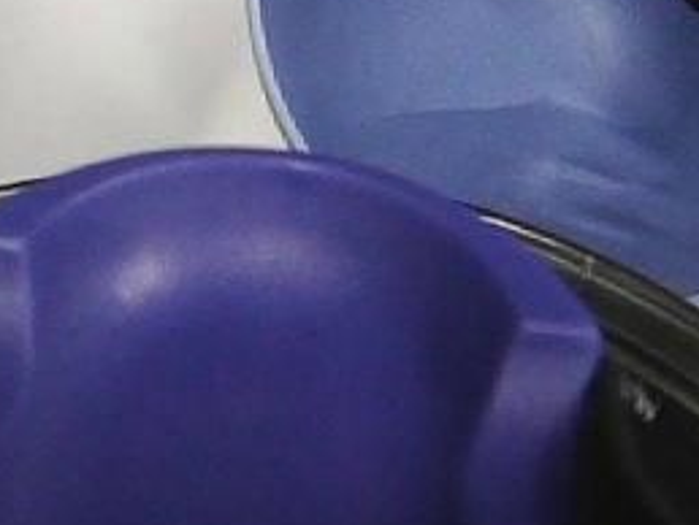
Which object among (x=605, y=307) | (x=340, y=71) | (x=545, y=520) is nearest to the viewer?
(x=545, y=520)

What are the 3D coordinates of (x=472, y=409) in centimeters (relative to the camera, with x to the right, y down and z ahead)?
(1.0, 1.2, 11.4)

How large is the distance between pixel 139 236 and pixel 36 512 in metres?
0.026

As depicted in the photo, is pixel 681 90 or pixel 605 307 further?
pixel 681 90

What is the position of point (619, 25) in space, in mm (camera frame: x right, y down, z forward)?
(70, -62, 352)

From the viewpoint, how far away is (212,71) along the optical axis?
52.7 cm

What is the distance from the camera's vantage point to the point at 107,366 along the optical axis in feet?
0.377

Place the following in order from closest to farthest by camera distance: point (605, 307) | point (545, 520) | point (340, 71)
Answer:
point (545, 520) → point (605, 307) → point (340, 71)

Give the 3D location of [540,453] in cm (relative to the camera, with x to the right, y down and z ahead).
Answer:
(1.5, 1.5, 11.2)

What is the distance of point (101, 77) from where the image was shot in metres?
0.503

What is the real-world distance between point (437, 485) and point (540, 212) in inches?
8.97

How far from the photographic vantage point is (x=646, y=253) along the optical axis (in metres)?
0.330

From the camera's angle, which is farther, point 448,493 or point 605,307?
point 605,307

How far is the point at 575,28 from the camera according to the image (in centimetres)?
35.4

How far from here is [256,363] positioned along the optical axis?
11.9 cm

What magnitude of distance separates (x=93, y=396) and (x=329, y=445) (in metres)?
0.020

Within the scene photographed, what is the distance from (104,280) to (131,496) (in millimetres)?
19

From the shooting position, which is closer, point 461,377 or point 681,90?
point 461,377

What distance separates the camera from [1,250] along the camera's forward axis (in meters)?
0.111

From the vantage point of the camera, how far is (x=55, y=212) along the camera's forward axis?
11.6 cm

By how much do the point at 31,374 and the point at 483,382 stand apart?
0.123ft

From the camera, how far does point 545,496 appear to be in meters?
0.110

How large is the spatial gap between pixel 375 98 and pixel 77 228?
22.8cm
